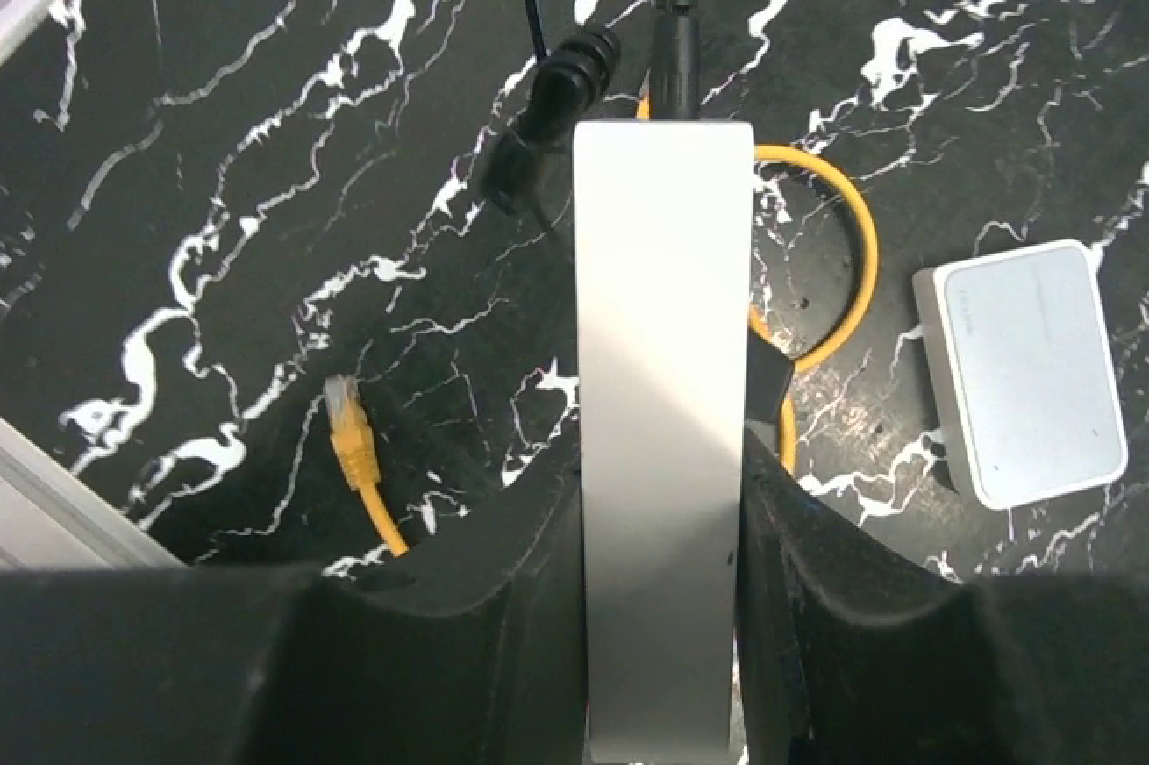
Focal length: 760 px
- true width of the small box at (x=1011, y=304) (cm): 7.3
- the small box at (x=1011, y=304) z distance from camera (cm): 30.7
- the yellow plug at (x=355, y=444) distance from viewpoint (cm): 29.5
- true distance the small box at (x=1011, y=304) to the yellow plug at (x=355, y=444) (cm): 26.8
